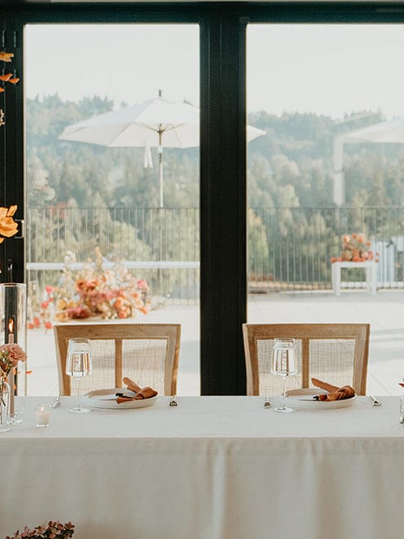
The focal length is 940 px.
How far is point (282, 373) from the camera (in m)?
3.240
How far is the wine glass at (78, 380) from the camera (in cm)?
325.2
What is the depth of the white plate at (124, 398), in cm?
338.7
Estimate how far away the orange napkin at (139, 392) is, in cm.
344.7
